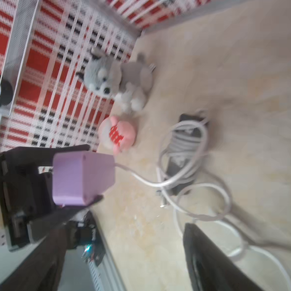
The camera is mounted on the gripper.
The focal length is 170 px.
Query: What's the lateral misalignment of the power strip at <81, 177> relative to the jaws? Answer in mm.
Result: left by 41 millimetres
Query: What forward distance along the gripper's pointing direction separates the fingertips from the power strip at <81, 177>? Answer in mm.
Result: 71 millimetres
